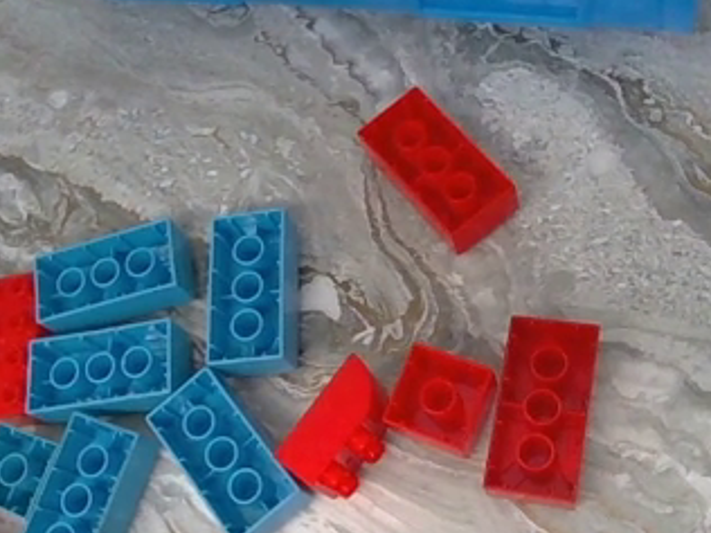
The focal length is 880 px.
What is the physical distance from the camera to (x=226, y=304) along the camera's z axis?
35.4cm

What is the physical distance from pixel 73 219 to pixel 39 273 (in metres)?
0.043

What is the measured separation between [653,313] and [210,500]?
0.179 metres

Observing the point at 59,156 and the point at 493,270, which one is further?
the point at 59,156

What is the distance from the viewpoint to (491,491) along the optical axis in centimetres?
30.2

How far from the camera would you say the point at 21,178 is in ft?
1.413

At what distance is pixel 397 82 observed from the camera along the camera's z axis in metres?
0.397

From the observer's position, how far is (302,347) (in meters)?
0.358

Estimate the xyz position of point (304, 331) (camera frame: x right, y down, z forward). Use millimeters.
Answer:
(-21, 27, 360)

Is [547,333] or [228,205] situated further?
[228,205]

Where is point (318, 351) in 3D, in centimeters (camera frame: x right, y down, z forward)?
(-1.5, 3.5, 35.5)

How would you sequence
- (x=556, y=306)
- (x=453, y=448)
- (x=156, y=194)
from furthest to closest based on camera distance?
(x=156, y=194), (x=556, y=306), (x=453, y=448)

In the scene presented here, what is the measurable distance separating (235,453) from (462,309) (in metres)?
0.104

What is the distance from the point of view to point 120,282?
0.370m

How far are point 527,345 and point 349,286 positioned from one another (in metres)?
0.083

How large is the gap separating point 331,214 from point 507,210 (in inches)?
3.01

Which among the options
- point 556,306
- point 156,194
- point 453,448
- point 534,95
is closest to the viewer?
point 453,448

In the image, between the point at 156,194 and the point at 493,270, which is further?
the point at 156,194

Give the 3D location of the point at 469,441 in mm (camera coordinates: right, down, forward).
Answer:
(40, 62, 306)

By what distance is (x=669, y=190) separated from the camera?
34.5 cm

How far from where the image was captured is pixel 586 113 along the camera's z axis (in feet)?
1.206

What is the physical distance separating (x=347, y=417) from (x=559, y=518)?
0.084 metres

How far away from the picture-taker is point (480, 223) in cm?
34.2
